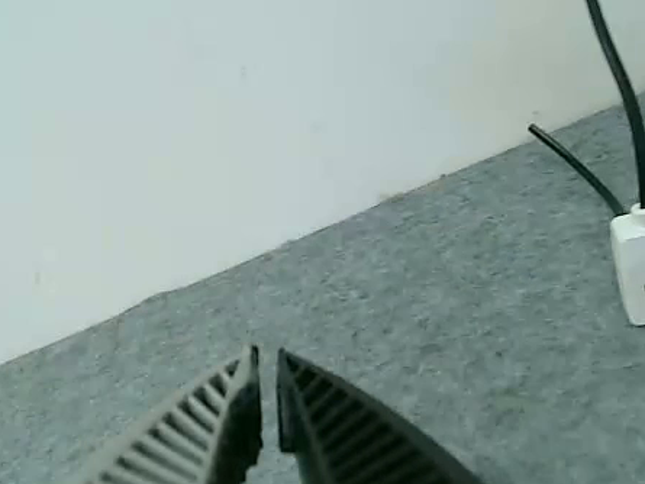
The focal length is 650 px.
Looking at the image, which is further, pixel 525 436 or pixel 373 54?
pixel 373 54

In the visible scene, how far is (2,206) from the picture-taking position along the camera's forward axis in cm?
44.2

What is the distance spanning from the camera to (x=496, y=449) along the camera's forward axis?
10.40 inches

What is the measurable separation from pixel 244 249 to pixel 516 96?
0.745ft

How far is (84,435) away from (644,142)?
32.4 centimetres

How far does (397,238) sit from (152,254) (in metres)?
0.18

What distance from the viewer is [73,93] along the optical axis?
422 mm

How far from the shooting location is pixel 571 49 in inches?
18.30

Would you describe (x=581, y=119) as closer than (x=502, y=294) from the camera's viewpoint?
No

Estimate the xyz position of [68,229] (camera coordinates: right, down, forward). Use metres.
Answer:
(-0.176, -0.008, 0.456)

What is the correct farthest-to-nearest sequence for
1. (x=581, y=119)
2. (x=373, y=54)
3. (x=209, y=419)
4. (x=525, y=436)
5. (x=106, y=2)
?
(x=581, y=119) → (x=373, y=54) → (x=106, y=2) → (x=525, y=436) → (x=209, y=419)

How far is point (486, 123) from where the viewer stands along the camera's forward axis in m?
0.48

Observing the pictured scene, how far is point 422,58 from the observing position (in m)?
0.45

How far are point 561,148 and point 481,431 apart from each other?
221 millimetres

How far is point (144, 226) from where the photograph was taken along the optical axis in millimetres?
464

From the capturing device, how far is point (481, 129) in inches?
18.79

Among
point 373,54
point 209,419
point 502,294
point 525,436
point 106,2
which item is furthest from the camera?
point 373,54

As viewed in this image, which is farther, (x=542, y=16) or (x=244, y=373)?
(x=542, y=16)

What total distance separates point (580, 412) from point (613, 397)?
0.01m

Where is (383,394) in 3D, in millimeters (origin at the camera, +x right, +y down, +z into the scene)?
(29, 74, 314)

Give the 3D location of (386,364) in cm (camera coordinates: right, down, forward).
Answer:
(3.3, 6.2, 33.2)

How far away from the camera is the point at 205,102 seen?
438 mm

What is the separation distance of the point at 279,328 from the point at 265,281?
0.194 ft
